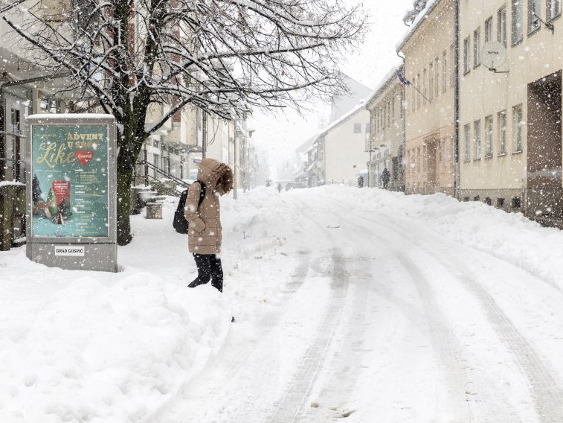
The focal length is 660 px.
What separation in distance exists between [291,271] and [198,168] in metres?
3.82

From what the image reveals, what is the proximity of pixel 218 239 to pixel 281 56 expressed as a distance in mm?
7241

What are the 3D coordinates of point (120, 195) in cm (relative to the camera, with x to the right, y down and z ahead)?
(-331, -33, 1355)

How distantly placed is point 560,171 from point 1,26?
45.9ft

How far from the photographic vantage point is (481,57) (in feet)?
68.7

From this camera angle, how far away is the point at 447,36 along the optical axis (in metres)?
29.8

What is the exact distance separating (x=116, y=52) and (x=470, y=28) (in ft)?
55.6

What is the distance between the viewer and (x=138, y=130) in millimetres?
14100

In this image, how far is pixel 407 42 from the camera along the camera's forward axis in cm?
3841

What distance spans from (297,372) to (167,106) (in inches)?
988

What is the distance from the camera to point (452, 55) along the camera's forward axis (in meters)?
29.0

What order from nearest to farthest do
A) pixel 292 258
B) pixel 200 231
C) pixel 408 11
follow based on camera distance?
pixel 200 231, pixel 292 258, pixel 408 11

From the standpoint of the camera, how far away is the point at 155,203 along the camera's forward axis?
2089cm

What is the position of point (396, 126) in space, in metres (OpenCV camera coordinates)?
(7.74, -5.67, 44.50)

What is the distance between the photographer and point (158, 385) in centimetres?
468

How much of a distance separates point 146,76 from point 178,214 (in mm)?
5702

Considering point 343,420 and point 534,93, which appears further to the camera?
point 534,93

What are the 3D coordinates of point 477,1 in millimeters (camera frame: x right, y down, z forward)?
(7287, -7771, 24609)

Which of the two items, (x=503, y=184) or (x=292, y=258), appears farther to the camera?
(x=503, y=184)

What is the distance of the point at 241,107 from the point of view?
47.1 ft

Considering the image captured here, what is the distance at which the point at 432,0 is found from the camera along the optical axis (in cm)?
2993

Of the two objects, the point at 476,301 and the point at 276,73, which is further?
the point at 276,73

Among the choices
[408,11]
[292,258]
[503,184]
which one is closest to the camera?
[292,258]
